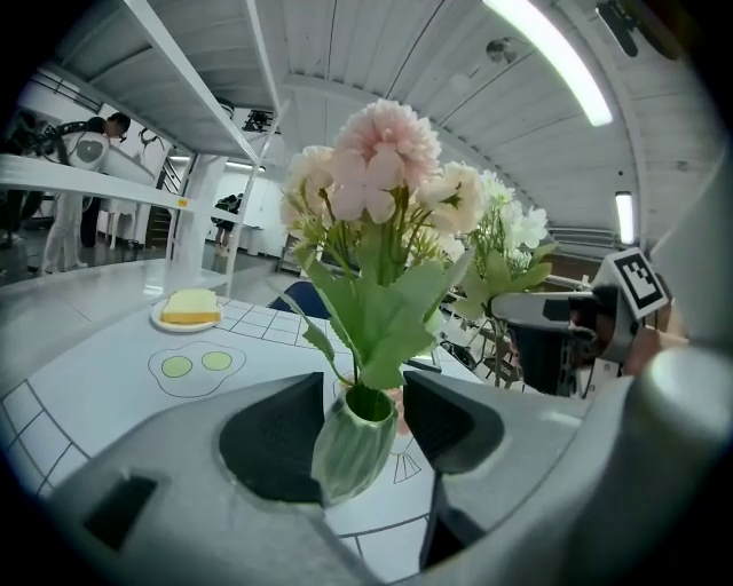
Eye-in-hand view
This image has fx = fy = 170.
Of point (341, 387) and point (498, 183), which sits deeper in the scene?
point (341, 387)

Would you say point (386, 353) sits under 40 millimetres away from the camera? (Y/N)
N

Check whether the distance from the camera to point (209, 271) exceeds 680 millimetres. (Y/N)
Y

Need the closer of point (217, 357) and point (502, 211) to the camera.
point (502, 211)

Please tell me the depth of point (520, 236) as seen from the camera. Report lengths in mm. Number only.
170

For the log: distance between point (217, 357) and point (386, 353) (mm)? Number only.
290

